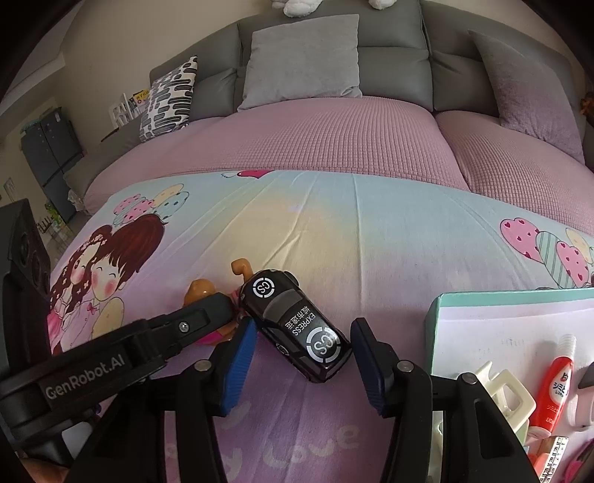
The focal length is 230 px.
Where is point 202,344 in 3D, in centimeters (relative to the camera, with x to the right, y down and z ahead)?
(-7.1, 5.9, 14.7)

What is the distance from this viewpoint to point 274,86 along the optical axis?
545 millimetres

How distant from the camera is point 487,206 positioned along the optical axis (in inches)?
6.93

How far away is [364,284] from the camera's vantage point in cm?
15.3

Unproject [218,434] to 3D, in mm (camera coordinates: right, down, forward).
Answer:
(-52, 107, 106)

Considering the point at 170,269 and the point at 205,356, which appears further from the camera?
the point at 170,269

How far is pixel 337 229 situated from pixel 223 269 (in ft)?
0.33

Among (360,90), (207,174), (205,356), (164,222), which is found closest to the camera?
(205,356)

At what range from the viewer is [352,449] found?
9.0cm

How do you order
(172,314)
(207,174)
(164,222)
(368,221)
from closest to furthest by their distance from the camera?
(172,314)
(368,221)
(164,222)
(207,174)

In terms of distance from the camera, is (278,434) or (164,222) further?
(164,222)

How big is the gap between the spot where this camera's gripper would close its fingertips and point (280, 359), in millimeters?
28

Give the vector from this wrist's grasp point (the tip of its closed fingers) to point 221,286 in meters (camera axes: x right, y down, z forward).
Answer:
(-0.065, -0.018, 0.046)

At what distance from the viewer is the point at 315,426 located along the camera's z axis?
0.10 meters

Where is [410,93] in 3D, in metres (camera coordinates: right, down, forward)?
(0.354, -0.550, 0.528)

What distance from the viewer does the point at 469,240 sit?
15.5cm

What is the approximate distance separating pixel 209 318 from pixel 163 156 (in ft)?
2.04

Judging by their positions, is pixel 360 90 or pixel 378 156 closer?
pixel 378 156

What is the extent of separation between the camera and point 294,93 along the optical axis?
0.55 m

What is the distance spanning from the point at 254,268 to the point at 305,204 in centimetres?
8.3

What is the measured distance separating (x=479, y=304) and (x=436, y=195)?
0.14 metres

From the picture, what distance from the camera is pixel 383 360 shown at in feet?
0.26

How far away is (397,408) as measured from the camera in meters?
0.06

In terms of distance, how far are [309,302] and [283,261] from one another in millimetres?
69

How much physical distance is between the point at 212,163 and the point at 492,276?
0.45 m

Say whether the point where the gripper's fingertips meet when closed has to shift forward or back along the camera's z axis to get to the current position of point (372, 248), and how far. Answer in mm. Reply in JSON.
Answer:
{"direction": "forward", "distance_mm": 41}

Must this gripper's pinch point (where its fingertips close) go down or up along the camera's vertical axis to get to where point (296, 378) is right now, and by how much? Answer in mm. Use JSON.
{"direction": "down", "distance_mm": 32}
